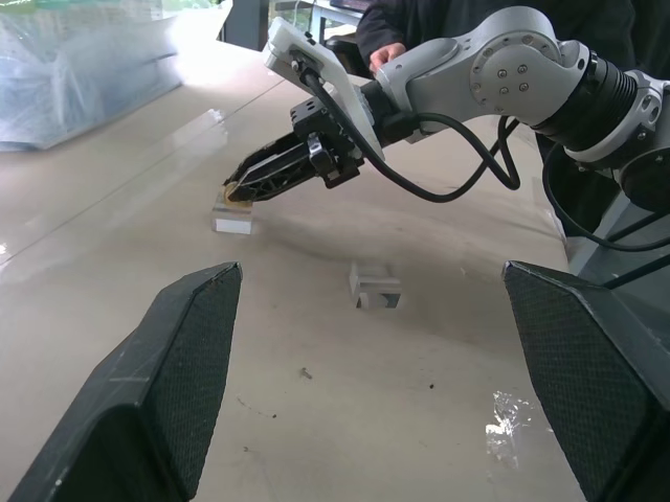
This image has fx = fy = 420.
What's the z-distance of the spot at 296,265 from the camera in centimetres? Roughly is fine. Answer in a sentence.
The z-distance from the camera to the spot at 296,265 is 29cm.

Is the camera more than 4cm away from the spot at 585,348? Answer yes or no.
yes

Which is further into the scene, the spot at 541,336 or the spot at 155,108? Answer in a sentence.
Of the two, the spot at 541,336 and the spot at 155,108, the farther is the spot at 155,108.

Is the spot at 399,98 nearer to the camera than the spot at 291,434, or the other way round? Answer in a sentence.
Of the spot at 291,434 and the spot at 399,98, the lower depth value goes to the spot at 291,434.

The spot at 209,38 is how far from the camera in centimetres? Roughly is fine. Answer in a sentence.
The camera is separated from the spot at 209,38 by 53cm.

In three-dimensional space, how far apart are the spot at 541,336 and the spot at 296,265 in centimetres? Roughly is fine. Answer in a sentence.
Between the spot at 541,336 and the spot at 296,265, the distance is 22cm.

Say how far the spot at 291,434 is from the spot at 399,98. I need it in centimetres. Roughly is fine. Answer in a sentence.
The straight-line distance between the spot at 291,434 and the spot at 399,98 is 21cm.

